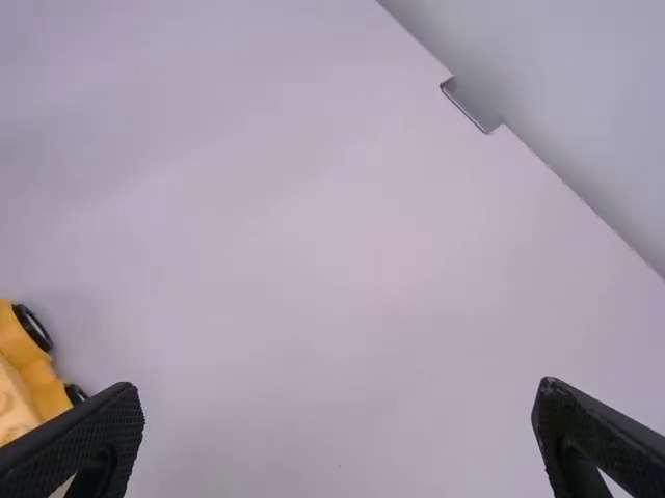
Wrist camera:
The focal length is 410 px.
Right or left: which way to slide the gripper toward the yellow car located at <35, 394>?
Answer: left
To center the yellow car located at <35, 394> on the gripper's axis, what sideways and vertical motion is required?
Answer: left by 5.2 inches, then down by 2.4 inches
